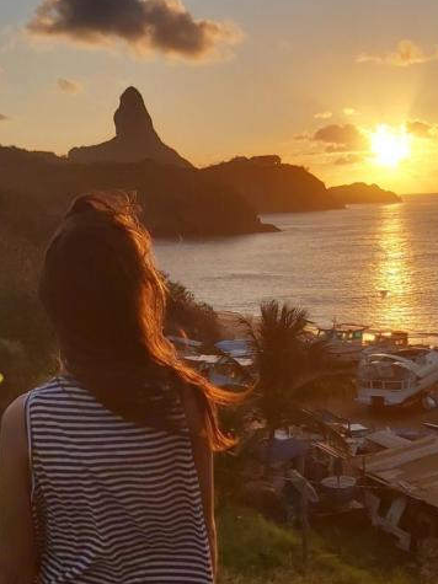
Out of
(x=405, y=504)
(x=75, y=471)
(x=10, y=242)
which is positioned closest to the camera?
(x=75, y=471)

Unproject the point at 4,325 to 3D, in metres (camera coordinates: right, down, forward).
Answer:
(-6.06, 0.94, 23.83)

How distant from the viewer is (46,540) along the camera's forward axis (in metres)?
2.10

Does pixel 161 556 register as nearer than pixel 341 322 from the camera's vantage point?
Yes

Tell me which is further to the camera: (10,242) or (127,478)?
(10,242)

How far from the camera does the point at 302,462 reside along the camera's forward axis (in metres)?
20.0

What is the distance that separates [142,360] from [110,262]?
0.25 metres

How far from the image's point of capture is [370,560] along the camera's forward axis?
51.9ft

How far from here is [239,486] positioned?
18241 millimetres

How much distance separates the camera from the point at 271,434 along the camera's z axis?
20.5 metres

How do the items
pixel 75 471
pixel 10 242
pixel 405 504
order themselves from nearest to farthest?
pixel 75 471 → pixel 405 504 → pixel 10 242

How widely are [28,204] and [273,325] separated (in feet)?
104

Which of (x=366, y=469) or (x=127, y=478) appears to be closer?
(x=127, y=478)

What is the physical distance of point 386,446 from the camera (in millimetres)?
22789

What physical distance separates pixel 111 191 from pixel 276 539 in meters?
13.2

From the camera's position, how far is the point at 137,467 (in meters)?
2.03

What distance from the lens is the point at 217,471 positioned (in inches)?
700

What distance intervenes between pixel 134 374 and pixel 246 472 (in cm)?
1775

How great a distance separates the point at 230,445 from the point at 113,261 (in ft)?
2.39

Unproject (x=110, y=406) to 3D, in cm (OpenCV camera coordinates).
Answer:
(-26, 27, 201)

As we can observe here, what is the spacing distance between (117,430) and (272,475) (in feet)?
59.3

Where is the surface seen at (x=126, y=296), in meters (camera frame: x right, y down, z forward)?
(-0.23, 0.01, 2.09)

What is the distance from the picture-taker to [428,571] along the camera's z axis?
14522 millimetres
